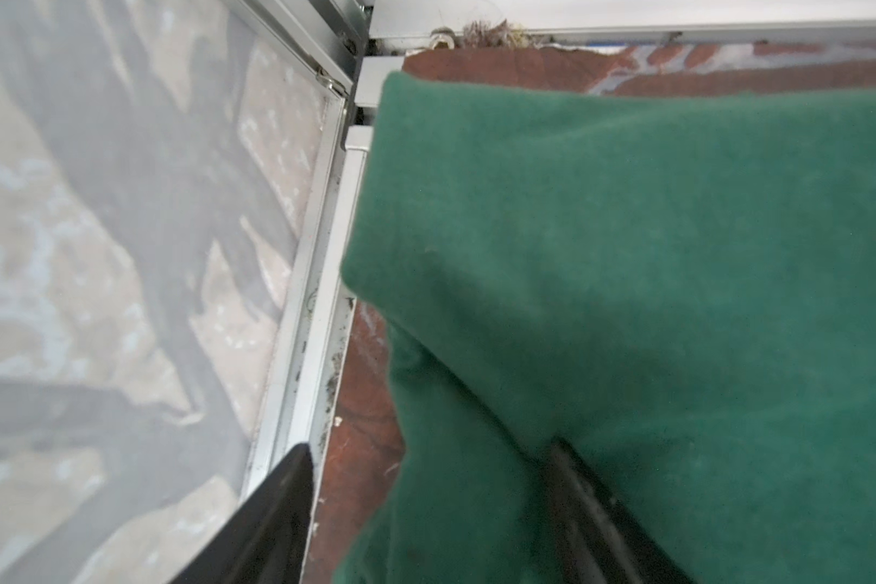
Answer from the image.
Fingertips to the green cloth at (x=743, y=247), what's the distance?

8.7 centimetres, roughly.

